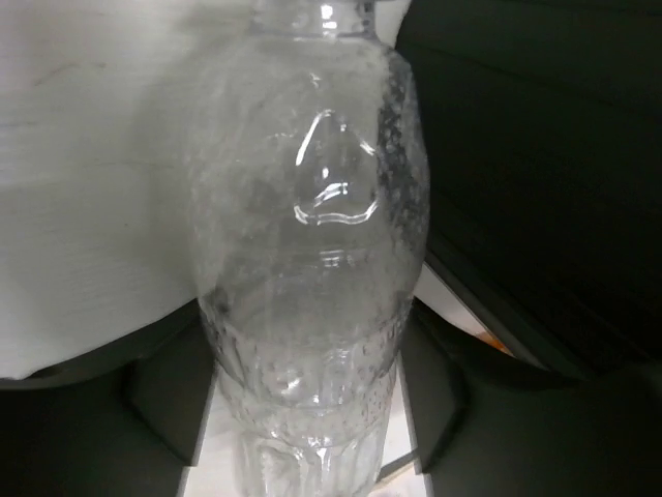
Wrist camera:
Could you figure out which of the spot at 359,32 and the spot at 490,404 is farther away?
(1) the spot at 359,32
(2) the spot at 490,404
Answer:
(1) the spot at 359,32
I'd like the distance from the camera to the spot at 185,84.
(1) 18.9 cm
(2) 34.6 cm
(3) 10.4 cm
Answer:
(3) 10.4 cm
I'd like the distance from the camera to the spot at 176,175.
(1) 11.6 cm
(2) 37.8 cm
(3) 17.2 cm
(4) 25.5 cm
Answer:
(1) 11.6 cm
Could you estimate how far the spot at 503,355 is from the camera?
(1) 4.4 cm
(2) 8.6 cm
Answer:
(2) 8.6 cm
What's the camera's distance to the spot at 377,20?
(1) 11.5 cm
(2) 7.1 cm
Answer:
(1) 11.5 cm
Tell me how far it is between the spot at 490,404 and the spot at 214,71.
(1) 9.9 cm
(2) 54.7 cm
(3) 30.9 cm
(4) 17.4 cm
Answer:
(1) 9.9 cm
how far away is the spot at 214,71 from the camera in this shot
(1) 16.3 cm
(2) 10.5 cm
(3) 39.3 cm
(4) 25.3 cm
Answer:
(2) 10.5 cm
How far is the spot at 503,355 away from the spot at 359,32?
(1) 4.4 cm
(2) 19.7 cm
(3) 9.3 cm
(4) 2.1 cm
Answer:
(3) 9.3 cm
